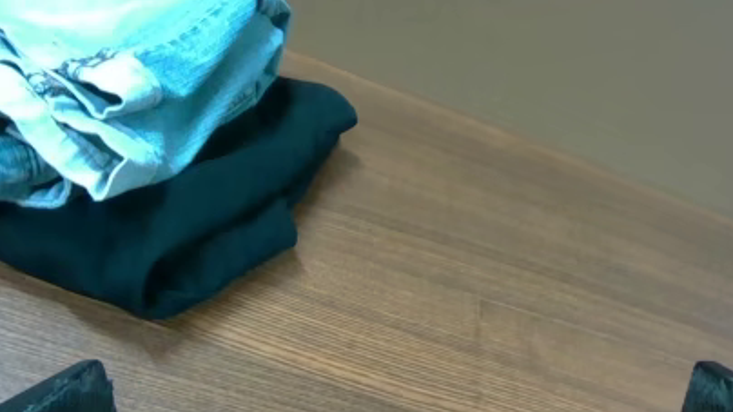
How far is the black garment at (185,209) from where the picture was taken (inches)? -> It's roughly 11.9 in from the lens.
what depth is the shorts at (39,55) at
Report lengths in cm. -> Somewhere near 28.4 cm.
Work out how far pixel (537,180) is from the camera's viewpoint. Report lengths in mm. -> About 553 mm.
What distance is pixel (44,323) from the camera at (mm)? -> About 280 mm from the camera.
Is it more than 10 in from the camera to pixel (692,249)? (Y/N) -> Y
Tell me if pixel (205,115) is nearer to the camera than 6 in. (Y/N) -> N
